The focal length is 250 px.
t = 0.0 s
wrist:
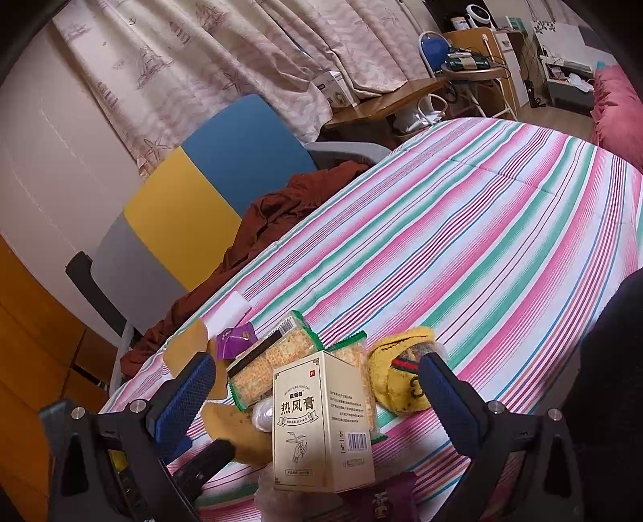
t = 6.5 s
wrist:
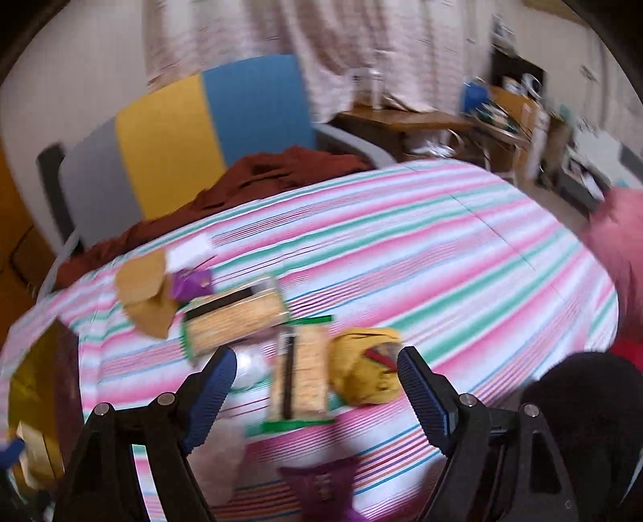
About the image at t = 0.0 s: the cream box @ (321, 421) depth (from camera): 13.6 centimeters.
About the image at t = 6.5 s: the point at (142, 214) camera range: 77.9 centimeters.
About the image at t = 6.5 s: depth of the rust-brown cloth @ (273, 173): 58.7 centimeters.
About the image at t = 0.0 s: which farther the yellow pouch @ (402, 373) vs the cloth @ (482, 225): The cloth.
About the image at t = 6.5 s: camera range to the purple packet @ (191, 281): 27.6 centimeters.
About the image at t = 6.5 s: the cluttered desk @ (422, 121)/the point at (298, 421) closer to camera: The point at (298, 421).
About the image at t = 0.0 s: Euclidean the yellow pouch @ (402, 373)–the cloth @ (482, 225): 21.3 centimeters.
